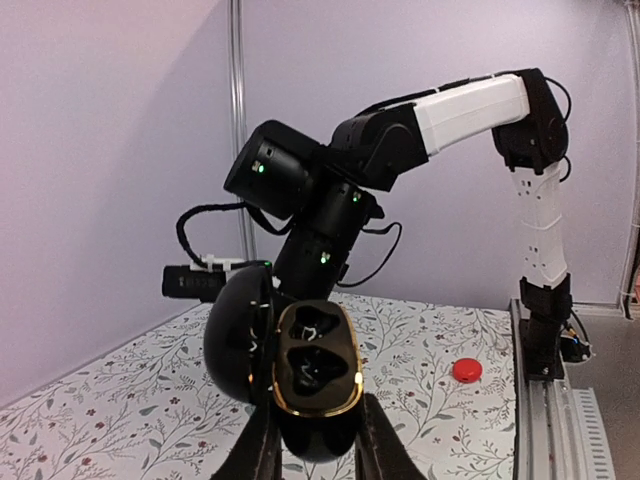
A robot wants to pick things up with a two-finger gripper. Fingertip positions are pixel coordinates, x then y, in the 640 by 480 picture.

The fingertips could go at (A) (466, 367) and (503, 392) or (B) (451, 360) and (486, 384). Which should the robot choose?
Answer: B

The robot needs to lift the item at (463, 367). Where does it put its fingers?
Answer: [[450, 359], [486, 385]]

